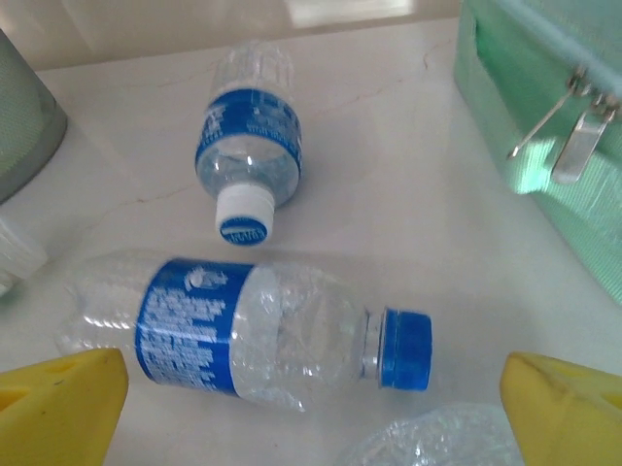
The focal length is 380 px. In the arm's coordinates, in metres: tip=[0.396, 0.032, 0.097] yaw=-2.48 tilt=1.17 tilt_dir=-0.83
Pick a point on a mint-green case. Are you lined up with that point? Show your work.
Mint-green case: pixel (544, 116)
Going straight down, the gripper lands at: (351, 440)
Gap right in the image: about 0.092 m
Gap up in the image: about 0.099 m
Image right, in the arm's axes = (cos(yaw), sin(yaw)) = (cos(-2.48), sin(-2.48)) = (-0.789, -0.614)
Image up, in the arm's axes = (-sin(yaw), cos(yaw)) = (0.614, -0.789)
Move = gap right * image right + gap up * image up = 0.092 * (-0.789, -0.614) + 0.099 * (0.614, -0.789) = (-0.012, -0.135) m
New position = tip + move = (0.396, 0.032) + (-0.012, -0.135) = (0.384, -0.103) m
Length of the move = sqrt((-0.012)^2 + (-0.135)^2) = 0.136 m
Lined up (within 0.02 m)? 0.136 >= 0.02, so no
